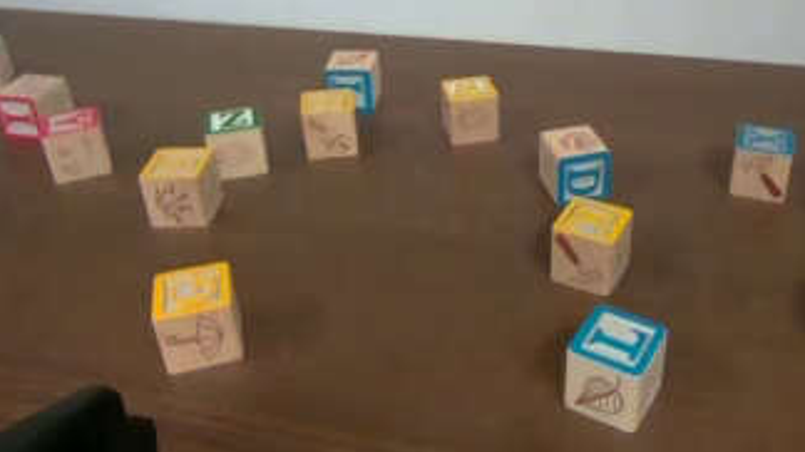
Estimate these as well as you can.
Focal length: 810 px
(1) hmm, the wooden block at (x=619, y=343)... left of my hand or right?
Solution: right
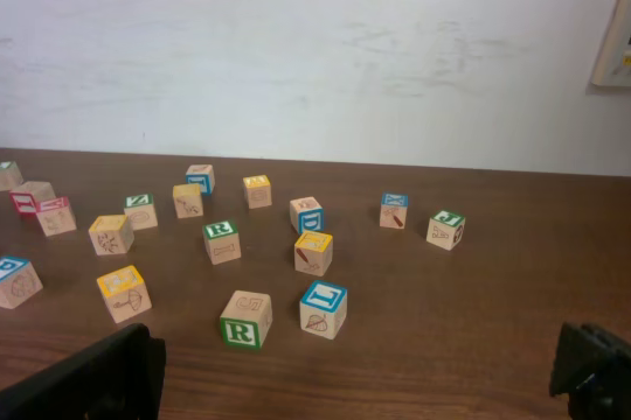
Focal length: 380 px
(2) hmm, the wooden block at (x=6, y=280)... left of my hand or right?
Solution: left
